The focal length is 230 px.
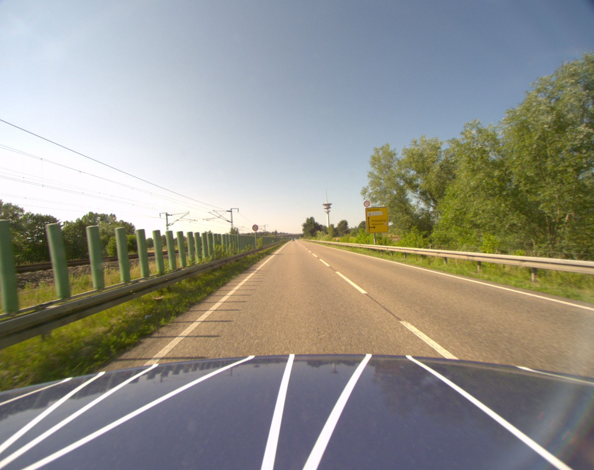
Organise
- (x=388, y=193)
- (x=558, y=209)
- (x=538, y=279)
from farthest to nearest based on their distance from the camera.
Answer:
(x=388, y=193)
(x=558, y=209)
(x=538, y=279)

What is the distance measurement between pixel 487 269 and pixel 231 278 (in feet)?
37.3

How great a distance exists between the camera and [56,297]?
346 centimetres

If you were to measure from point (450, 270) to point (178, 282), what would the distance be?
10747 mm

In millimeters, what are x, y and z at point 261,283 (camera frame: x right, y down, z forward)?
(-1366, 1848, 8604)

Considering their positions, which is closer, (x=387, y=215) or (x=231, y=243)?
(x=231, y=243)

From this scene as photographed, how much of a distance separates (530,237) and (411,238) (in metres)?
7.03

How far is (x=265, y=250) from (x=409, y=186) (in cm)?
1717

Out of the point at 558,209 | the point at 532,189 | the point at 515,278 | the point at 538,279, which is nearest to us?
the point at 538,279

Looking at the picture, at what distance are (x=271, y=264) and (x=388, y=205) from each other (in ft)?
61.4

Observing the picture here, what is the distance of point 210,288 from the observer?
7.32 m

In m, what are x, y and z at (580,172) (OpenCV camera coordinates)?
(12.59, -2.77, 10.46)

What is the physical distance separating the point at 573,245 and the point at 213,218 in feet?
150

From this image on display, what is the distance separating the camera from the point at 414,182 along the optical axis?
77.8ft

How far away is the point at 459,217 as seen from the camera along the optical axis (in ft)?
54.1

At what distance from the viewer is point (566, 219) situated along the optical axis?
12.2 metres

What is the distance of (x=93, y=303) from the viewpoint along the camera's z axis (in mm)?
4176

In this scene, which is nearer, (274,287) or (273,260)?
(274,287)

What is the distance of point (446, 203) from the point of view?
18532 mm

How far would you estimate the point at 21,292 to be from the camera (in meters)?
9.40

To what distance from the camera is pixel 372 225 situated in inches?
875

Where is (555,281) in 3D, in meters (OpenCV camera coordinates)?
(7.33, 1.34, 6.59)

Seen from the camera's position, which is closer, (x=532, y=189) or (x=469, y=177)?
(x=532, y=189)
